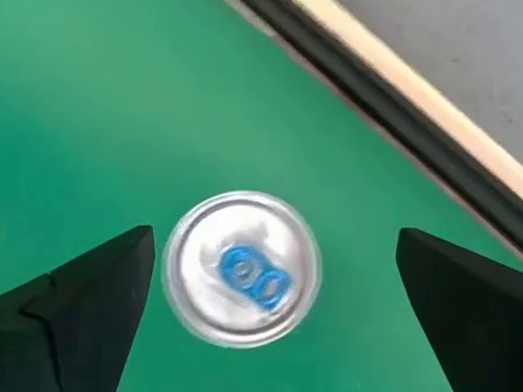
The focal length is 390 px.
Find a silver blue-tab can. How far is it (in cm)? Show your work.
Location: (241, 273)
Opposite edges: (166, 295), (316, 245)
Size in pixels = √((316 - 166)² + (295 - 245)²) = 158 px
Real size ≈ 5.4 cm
Depth = focal length · real size / size in pixels = 390 · 5.4 / 158 = 13.3 cm
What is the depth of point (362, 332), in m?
0.255
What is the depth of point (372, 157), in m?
0.268
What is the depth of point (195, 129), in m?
0.276
